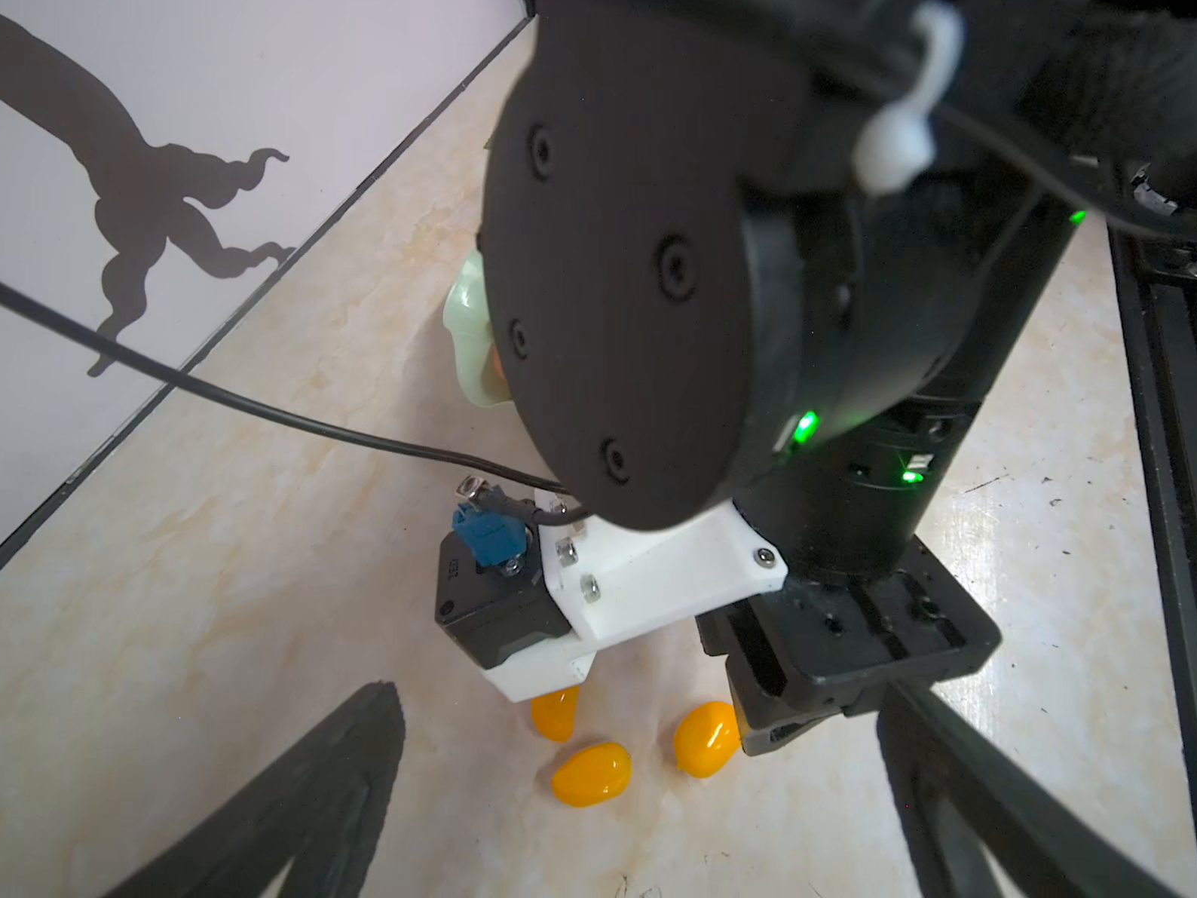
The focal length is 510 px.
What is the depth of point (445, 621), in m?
0.130
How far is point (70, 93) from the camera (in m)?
0.367
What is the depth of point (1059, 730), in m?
0.256
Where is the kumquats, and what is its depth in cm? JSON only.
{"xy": [592, 774], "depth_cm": 24.3}
